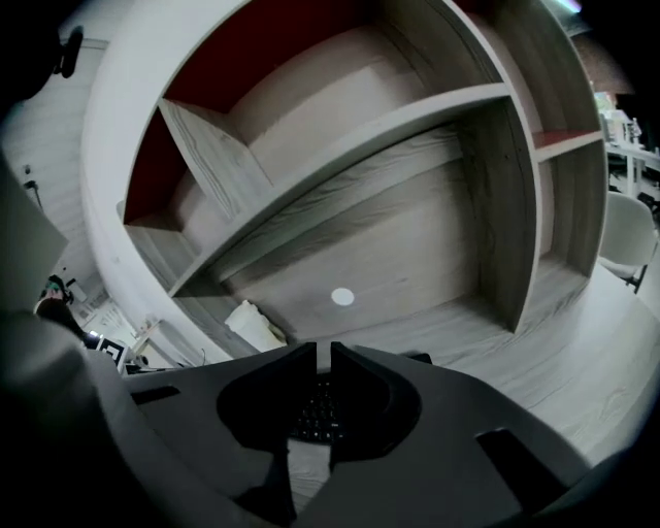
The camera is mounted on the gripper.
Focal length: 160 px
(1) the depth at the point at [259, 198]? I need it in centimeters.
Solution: 13.0 cm.
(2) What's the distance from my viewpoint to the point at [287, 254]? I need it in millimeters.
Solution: 313 mm.
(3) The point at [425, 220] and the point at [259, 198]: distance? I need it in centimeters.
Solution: 24.8 cm.
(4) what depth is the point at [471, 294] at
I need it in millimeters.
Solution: 273 mm.
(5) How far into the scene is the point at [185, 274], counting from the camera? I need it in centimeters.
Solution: 22.3 cm.
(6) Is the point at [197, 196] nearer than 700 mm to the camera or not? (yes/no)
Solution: Yes.
